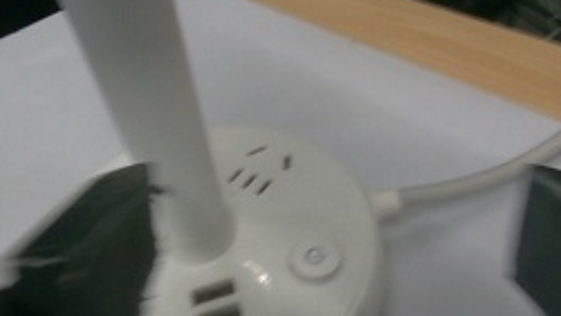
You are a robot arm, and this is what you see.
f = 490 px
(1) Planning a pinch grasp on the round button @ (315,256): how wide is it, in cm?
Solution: 1.5 cm
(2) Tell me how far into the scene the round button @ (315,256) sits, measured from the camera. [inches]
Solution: 5.9 in
